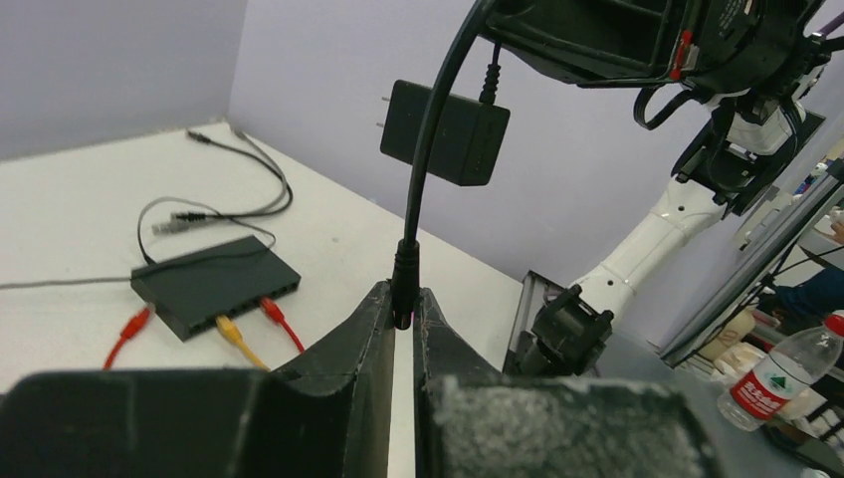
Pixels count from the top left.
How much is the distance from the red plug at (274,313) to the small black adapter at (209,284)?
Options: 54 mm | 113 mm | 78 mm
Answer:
78 mm
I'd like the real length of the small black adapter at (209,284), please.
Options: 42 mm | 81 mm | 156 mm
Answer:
156 mm
